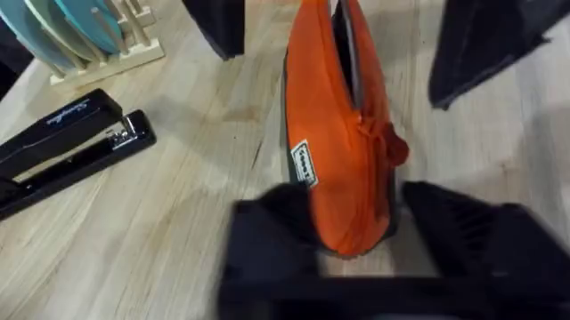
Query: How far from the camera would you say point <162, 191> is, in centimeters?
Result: Seen from the camera, point <162, 191> lies at a depth of 29.5cm.
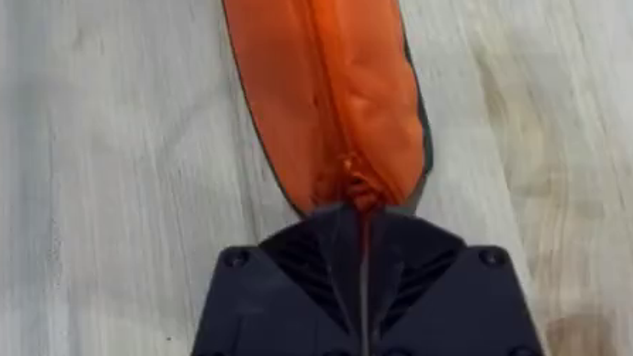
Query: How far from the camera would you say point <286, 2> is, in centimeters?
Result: Seen from the camera, point <286, 2> lies at a depth of 21.5cm.
